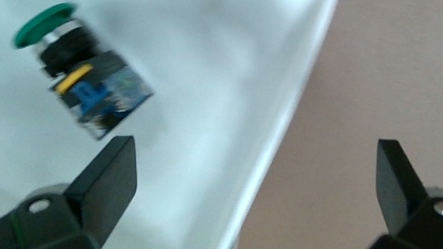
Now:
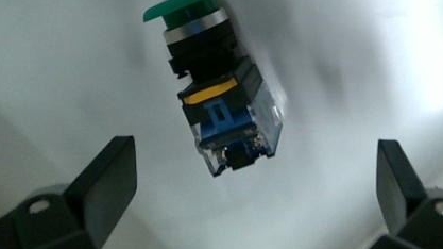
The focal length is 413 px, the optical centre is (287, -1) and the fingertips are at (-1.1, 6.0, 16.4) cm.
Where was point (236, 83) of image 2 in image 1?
[91, 67]
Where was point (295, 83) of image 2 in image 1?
[153, 59]
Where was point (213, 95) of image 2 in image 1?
[74, 80]
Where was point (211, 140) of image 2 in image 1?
[87, 115]
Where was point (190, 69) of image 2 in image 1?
[63, 70]
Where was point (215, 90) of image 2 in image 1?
[74, 77]
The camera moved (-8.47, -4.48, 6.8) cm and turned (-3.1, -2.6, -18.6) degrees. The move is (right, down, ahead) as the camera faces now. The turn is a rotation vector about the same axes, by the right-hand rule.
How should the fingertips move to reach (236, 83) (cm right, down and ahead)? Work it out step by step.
Same point in image 1: (91, 67)
Lens distortion: small
With the camera's turn undone = (91, 67) rotated by (3.1, 2.6, 18.6) degrees = (106, -18)
Disparity in x = 106 − 236 = -130 px
Pixels from centre = 106 − 287 = -181 px
Depth = (focal length × move right − pixels from centre × move ahead) ÷ disparity = (413 × (-8.47) − (-181) × 6.8) ÷ (-130) = (-3498.11 − (-1230.8)) ÷ (-130) = -2267.31 ÷ (-130) = 17.4 cm
Right of the camera = (x − centre x) × depth ÷ focal length = (236 − 287) × 17.4 ÷ 413 = -2.1 cm
Down from the camera = (y − centre y) × depth ÷ focal length = (83 − (-1)) × 17.4 ÷ 413 = 3.5 cm
Offset = (right, down, depth) − fingertips = (-2.1, 3.5, 17.4) − (-1.1, 6.0, 16.4) = (-1.0, -2.5, 1.0) cm
Between the fingers? no
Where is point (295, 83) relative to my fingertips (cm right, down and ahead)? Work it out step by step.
Same point in image 1: (153, 59)
Lens distortion: small
With the camera's turn undone = (153, 59) rotated by (3.1, 2.6, 18.6) degrees = (165, -6)
Disparity in x = 165 − 295 = -130 px
Pixels from centre = 165 − 287 = -122 px
Depth = (focal length × move right − pixels from centre × move ahead) ÷ disparity = (413 × (-8.47) − (-122) × 6.8) ÷ (-130) = (-3498.11 − (-829.6)) ÷ (-130) = -2668.51 ÷ (-130) = 20.5 cm
Right of the camera = (x − centre x) × depth ÷ focal length = (295 − 287) × 20.5 ÷ 413 = 0.4 cm
Down from the camera = (y − centre y) × depth ÷ focal length = (83 − (-1)) × 20.5 ÷ 413 = 4.2 cm
Offset = (right, down, depth) − fingertips = (0.4, 4.2, 20.5) − (-1.1, 6.0, 16.4) = (1.5, -1.8, 4.1) cm
Between the fingers? no
